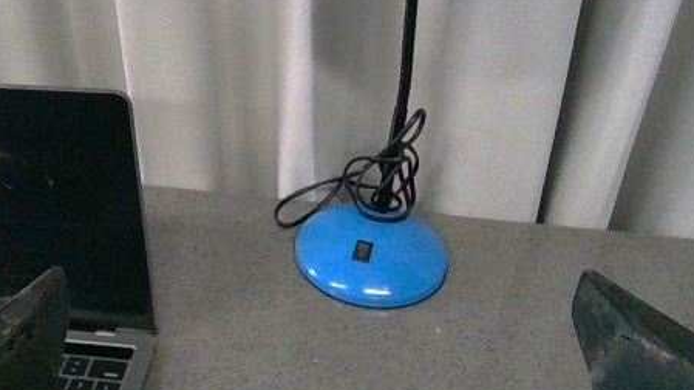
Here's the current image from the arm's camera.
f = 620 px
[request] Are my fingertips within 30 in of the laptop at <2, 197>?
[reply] yes
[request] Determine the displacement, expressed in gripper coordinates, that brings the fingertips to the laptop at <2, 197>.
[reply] 7.3 in to the left / 6.7 in down / 10.6 in forward
